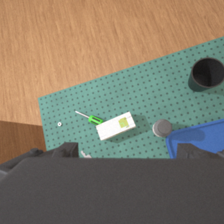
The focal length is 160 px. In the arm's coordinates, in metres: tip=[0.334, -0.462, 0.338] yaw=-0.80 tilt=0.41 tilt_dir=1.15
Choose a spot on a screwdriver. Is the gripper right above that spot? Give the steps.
Screwdriver: at (92, 119)
Spot straight below the gripper: (139, 143)
Error right in the picture: about -0.136 m
Error up in the picture: about 0.069 m
Picture right, in the arm's axes = (cos(yaw), sin(yaw)) = (cos(-0.80), sin(-0.80)) = (0.697, -0.717)
Picture up, in the arm's axes = (-sin(yaw), cos(yaw)) = (0.717, 0.697)
Move = error right * picture right + error up * picture up = -0.136 * (0.697, -0.717) + 0.069 * (0.717, 0.697) = (-0.045, 0.146) m
Target = tip + move = (0.334, -0.462) + (-0.045, 0.146) = (0.289, -0.316) m
Length of the move = sqrt((-0.045)^2 + 0.146^2) = 0.153 m
Lined up (within 0.02 m)? 0.153 >= 0.02, so no
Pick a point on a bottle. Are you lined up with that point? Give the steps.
Bottle: at (162, 128)
Spot straight below the gripper: (139, 143)
Error right in the picture: about 0.058 m
Error up in the picture: about 0.038 m
Picture right, in the arm's axes = (cos(yaw), sin(yaw)) = (cos(-0.80), sin(-0.80)) = (0.697, -0.717)
Picture up, in the arm's axes = (-sin(yaw), cos(yaw)) = (0.717, 0.697)
Move = error right * picture right + error up * picture up = 0.058 * (0.697, -0.717) + 0.038 * (0.717, 0.697) = (0.068, -0.015) m
Target = tip + move = (0.334, -0.462) + (0.068, -0.015) = (0.402, -0.477) m
Length of the move = sqrt(0.068^2 + (-0.015)^2) = 0.070 m
Lined up (within 0.02 m)? 0.070 >= 0.02, so no
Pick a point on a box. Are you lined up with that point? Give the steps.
Box: at (115, 126)
Spot straight below the gripper: (139, 143)
Error right in the picture: about -0.061 m
Error up in the picture: about 0.046 m
Picture right, in the arm's axes = (cos(yaw), sin(yaw)) = (cos(-0.80), sin(-0.80)) = (0.697, -0.717)
Picture up, in the arm's axes = (-sin(yaw), cos(yaw)) = (0.717, 0.697)
Move = error right * picture right + error up * picture up = -0.061 * (0.697, -0.717) + 0.046 * (0.717, 0.697) = (-0.010, 0.076) m
Target = tip + move = (0.334, -0.462) + (-0.010, 0.076) = (0.324, -0.386) m
Length of the move = sqrt((-0.010)^2 + 0.076^2) = 0.077 m
Lined up (within 0.02 m)? 0.077 >= 0.02, so no
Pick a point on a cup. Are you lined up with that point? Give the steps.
Cup: at (206, 74)
Spot straight below the gripper: (139, 143)
Error right in the picture: about 0.195 m
Error up in the picture: about 0.194 m
Picture right, in the arm's axes = (cos(yaw), sin(yaw)) = (cos(-0.80), sin(-0.80)) = (0.697, -0.717)
Picture up, in the arm's axes = (-sin(yaw), cos(yaw)) = (0.717, 0.697)
Move = error right * picture right + error up * picture up = 0.195 * (0.697, -0.717) + 0.194 * (0.717, 0.697) = (0.275, -0.005) m
Target = tip + move = (0.334, -0.462) + (0.275, -0.005) = (0.609, -0.467) m
Length of the move = sqrt(0.275^2 + (-0.005)^2) = 0.275 m
Lined up (within 0.02 m)? 0.275 >= 0.02, so no
